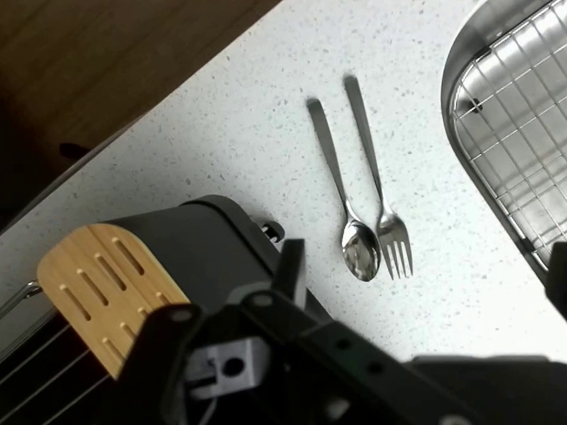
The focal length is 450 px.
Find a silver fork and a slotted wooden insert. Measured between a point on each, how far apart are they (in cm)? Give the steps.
Silver fork: at (391, 228), depth ≈ 39.8 cm
Slotted wooden insert: at (104, 279), depth ≈ 22.7 cm
Offset across the image ≈ 16.4 cm
Depth offset = 39.8 - 22.7 = 17.1 cm
Distance = sqrt(offset across the image^2 + depth offset^2) = sqrt(16.4^2 + 17.1^2) = 23.7 cm
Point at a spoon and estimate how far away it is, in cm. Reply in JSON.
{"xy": [360, 249], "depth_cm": 40.5}
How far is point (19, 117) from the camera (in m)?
1.484
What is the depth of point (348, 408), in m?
0.080
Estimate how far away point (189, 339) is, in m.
0.099
